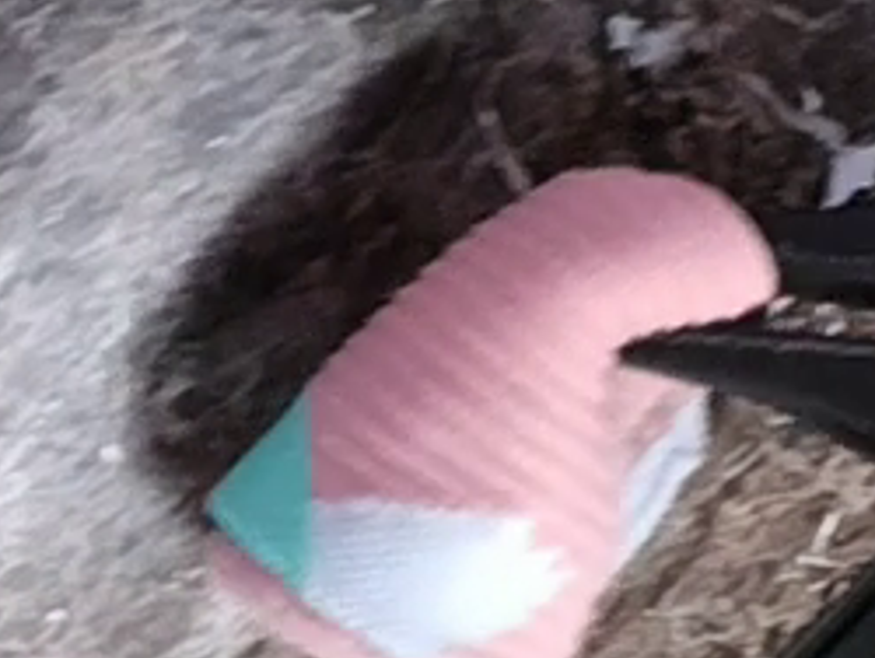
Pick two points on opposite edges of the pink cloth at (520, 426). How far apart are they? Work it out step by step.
True size ≈ 4.3 cm
Opposite edges: (358, 337), (625, 483)
Size in pixels = √((625 - 358)² + (483 - 337)²) = 304 px
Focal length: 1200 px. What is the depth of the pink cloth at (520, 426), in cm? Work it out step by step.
Distance = focal length × true size / size in pixels = 1200 × 4.3 / 304 = 17.0 cm
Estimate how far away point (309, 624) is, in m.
0.162
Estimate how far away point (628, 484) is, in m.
0.171
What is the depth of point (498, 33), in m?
0.202
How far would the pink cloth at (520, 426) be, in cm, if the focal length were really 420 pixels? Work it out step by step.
Distance = focal length × true size / size in pixels = 420 × 4.3 / 304 = 5.9 cm
